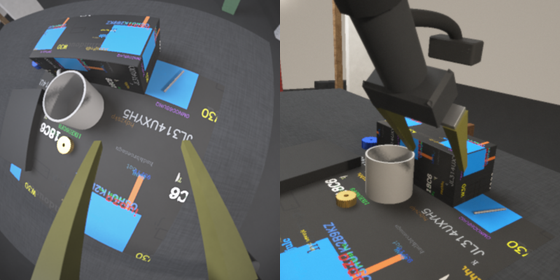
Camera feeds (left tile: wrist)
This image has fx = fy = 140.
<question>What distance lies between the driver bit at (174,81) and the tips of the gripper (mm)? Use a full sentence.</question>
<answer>The gap from the gripper tips to the driver bit at (174,81) is around 183 mm.</answer>
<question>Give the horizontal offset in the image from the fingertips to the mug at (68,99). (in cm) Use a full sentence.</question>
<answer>The lateral move that lines the hand up with the mug at (68,99) is 15.3 cm left.</answer>
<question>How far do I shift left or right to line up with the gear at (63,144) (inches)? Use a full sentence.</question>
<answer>Centering the tool tip on the gear at (63,144) calls for a sideways translation of 6.2 in left.</answer>
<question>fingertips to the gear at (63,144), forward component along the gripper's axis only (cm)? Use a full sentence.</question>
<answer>Along the tool axis, the gear at (63,144) sits beyond the tool tip by 10.6 cm.</answer>
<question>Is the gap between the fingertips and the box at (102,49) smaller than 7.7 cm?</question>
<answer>no</answer>
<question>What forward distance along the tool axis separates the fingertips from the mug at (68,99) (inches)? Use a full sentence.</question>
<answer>Along where the gripper points, the separation between its tips and the mug at (68,99) is 6.6 in.</answer>
